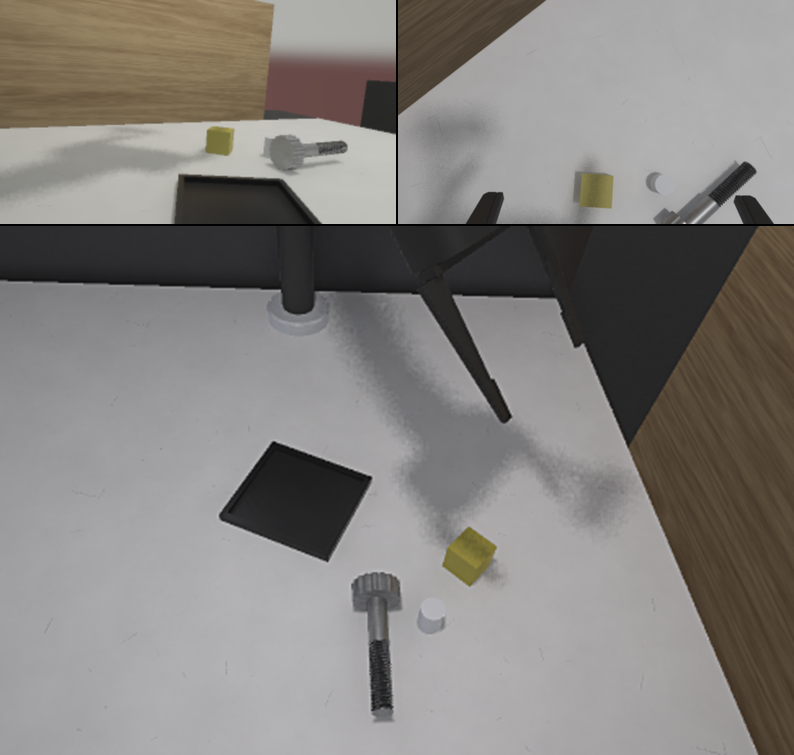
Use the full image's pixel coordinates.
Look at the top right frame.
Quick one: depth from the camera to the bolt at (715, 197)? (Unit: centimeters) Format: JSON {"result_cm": 38.1}
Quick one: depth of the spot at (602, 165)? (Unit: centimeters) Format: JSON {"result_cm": 41.4}
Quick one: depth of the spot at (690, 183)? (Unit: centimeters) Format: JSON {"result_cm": 41.2}
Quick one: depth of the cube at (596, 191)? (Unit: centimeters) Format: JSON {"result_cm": 37.3}
